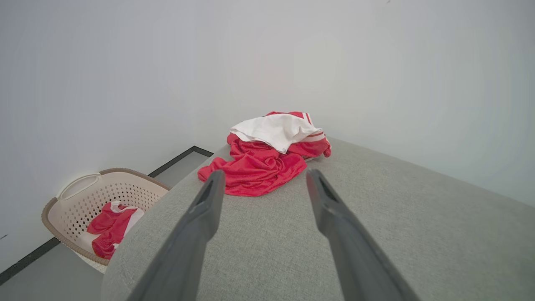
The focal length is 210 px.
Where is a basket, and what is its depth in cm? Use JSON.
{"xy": [119, 184], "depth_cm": 60.2}
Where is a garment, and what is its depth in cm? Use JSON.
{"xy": [262, 168], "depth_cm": 33.9}
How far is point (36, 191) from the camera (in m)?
0.458
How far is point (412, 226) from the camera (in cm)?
30.4
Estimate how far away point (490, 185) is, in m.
0.605
